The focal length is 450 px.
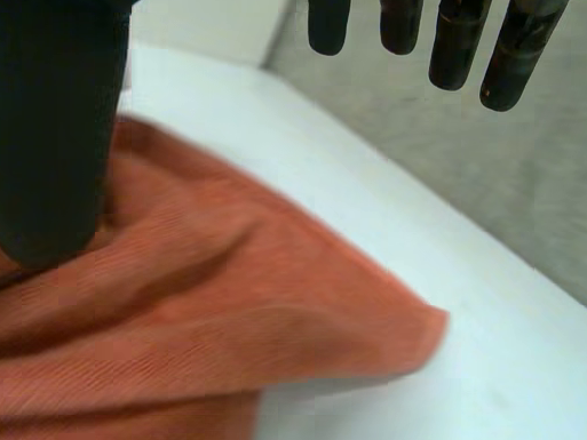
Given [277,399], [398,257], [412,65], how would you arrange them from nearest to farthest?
1. [277,399]
2. [398,257]
3. [412,65]

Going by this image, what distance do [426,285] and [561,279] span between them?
290mm

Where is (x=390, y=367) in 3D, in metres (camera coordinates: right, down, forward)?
(0.067, 0.101, 0.310)

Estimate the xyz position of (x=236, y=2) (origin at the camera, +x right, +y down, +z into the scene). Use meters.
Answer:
(-0.109, -0.414, 0.849)

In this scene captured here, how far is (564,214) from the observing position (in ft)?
1.980

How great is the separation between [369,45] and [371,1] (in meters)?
0.077

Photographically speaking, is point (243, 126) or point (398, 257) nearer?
point (398, 257)

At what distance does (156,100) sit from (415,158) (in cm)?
42.8

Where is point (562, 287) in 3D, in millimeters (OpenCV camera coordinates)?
(373, 94, 610)

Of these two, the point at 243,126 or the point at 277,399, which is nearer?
the point at 277,399

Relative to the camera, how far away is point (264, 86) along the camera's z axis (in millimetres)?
850

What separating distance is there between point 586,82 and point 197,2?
64.0cm

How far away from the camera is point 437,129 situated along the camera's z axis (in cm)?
72.5

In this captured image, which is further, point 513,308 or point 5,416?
point 513,308

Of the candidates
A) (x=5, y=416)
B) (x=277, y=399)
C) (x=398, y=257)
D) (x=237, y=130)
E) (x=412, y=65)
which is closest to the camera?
(x=5, y=416)

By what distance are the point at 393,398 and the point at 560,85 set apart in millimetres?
519

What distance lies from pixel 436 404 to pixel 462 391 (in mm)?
36

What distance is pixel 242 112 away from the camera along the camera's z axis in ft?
2.174

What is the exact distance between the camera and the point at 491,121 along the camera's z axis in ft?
2.180

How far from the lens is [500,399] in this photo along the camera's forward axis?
34.4 cm

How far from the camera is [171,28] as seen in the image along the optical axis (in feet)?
2.629

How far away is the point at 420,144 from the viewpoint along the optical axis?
74.9 centimetres

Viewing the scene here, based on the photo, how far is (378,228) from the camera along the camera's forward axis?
518mm
